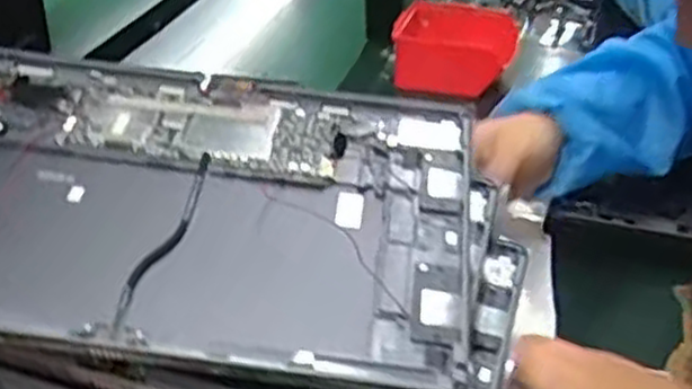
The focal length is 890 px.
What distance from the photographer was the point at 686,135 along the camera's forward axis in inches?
30.02

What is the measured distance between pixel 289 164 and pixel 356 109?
0.050 metres

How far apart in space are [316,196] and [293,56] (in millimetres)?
995

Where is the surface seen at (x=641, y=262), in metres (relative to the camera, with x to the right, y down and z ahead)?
(0.240, 0.055, 0.729)

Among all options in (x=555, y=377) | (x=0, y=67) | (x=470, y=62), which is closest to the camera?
(x=0, y=67)

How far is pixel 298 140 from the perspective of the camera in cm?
40.8

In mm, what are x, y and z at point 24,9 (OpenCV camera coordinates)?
(-316, -182, 869)

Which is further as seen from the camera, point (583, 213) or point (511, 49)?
point (511, 49)

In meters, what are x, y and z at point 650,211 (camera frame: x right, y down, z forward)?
(0.257, 0.014, 0.758)

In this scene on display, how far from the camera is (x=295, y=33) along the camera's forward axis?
4.345ft

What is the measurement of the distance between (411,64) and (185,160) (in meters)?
0.643

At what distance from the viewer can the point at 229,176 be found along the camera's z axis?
388 mm

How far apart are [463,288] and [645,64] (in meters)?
0.484

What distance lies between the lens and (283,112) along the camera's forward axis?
0.420 meters

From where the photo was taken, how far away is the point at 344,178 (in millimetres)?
391

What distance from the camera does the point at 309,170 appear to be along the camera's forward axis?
1.282 feet

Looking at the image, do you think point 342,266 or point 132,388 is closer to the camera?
point 132,388

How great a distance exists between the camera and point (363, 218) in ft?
1.235

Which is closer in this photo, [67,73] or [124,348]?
[124,348]

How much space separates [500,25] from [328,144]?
2.111 feet

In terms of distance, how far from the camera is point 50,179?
379mm

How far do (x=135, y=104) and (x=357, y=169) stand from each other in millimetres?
110

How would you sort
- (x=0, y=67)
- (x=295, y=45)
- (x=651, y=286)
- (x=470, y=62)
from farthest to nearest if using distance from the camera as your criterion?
(x=295, y=45) > (x=470, y=62) > (x=651, y=286) > (x=0, y=67)
